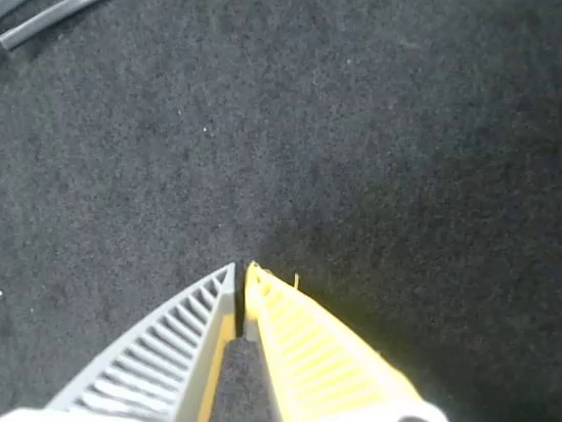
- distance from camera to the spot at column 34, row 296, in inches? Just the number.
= 5.9
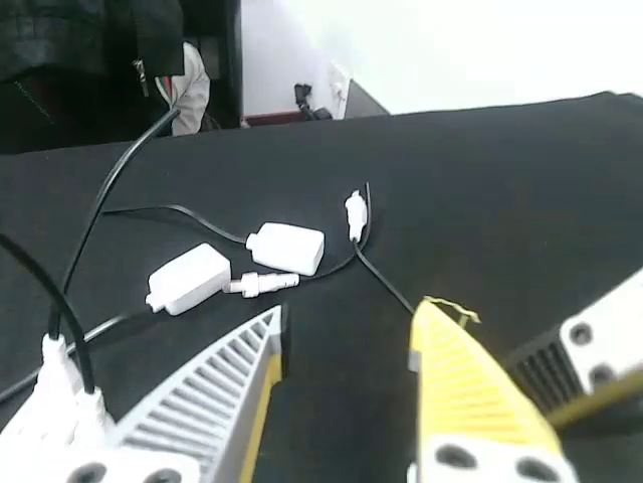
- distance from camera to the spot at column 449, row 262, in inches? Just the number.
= 14.2
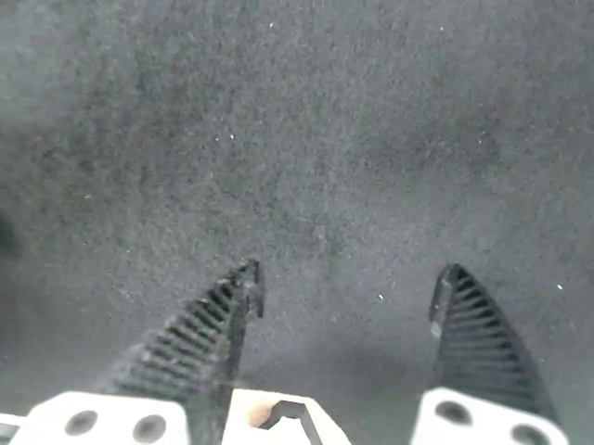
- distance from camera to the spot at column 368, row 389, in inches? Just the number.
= 8.2
